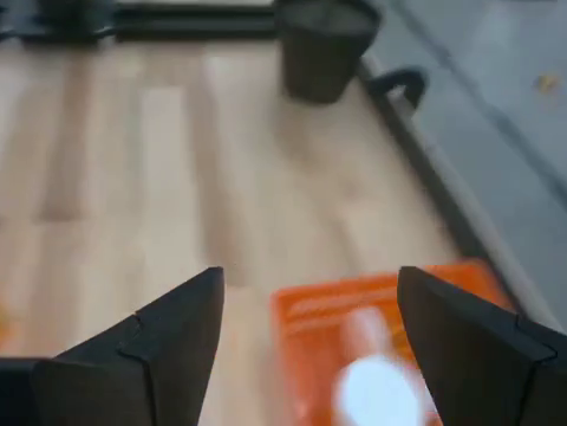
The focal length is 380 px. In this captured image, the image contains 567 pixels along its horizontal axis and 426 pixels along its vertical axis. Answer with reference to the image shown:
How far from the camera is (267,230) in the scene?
33.3 cm

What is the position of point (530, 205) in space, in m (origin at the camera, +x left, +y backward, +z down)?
(-1.033, -1.616, -0.032)

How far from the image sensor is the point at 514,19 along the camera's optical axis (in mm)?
2763

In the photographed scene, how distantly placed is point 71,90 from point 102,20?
4.34 inches

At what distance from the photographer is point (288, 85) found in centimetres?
44.8

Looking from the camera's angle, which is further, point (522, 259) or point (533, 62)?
point (533, 62)

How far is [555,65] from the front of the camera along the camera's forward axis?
2.405 meters

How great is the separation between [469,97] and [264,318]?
216.3 centimetres

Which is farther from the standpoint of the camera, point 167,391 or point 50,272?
point 50,272

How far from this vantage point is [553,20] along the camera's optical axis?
282.2cm

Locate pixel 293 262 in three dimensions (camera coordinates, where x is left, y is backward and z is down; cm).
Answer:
(-0.8, -31.7, 4.0)

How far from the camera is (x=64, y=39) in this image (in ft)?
1.504

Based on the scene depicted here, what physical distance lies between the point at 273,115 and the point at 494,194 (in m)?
1.490

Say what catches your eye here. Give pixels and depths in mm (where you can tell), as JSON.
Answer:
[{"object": "white cap", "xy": [375, 391], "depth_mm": 201}, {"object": "orange basket", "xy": [392, 310]}]

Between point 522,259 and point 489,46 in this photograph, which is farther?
point 489,46

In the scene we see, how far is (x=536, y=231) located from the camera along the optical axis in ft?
5.020

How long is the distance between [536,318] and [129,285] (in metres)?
0.319

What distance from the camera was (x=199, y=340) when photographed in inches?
3.22
